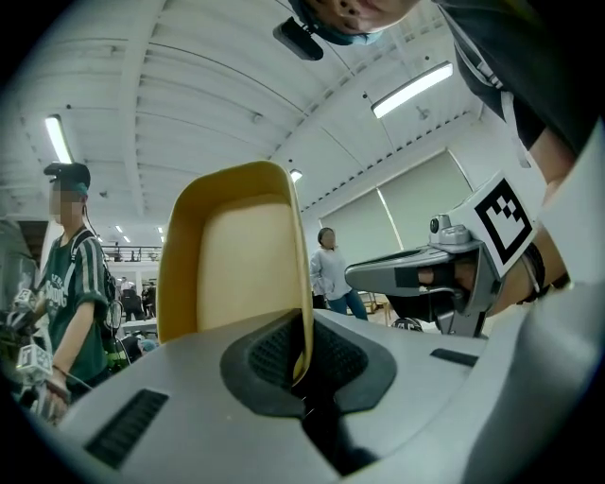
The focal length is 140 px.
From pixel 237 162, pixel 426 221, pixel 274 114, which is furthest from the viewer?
pixel 426 221

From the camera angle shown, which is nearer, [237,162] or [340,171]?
[237,162]

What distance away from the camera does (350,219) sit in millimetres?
3782

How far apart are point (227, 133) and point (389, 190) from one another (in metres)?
3.500

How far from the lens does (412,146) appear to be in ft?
7.796

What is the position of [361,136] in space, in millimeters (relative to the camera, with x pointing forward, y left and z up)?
(2121, -1064, 1876)

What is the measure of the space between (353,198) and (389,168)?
115.1cm

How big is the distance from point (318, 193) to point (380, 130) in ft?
6.986

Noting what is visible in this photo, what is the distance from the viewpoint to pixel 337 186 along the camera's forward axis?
12.043ft

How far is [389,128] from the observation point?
195.4cm

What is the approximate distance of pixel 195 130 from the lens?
131.5cm

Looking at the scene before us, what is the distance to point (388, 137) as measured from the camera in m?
2.191

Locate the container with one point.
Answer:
[233,261]

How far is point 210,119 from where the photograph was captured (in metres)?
1.268

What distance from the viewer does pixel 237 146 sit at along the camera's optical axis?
1809 millimetres

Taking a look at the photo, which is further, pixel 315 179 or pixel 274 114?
pixel 315 179

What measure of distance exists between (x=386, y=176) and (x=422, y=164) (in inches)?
35.92

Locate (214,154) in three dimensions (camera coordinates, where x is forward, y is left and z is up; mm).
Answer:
(1788, 1348, 1325)
